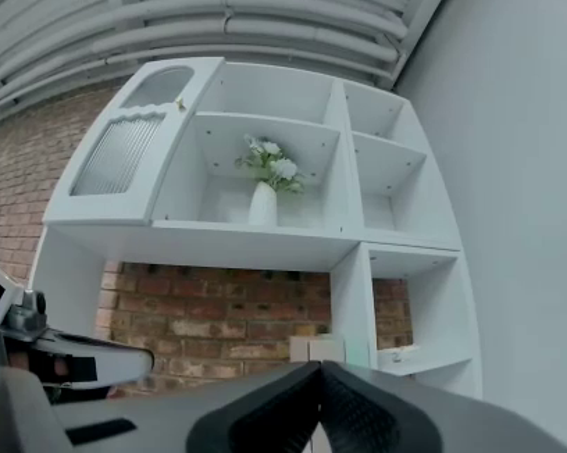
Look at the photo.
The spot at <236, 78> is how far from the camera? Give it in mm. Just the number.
702
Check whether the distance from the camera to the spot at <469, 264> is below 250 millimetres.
No
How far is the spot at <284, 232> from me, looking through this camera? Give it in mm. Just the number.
385
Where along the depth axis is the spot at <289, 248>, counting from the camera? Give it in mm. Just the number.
445
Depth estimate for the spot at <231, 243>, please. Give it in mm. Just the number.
432
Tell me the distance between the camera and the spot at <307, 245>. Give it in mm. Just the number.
428
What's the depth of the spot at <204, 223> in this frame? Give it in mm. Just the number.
382
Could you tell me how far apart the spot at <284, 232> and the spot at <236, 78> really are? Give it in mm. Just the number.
653
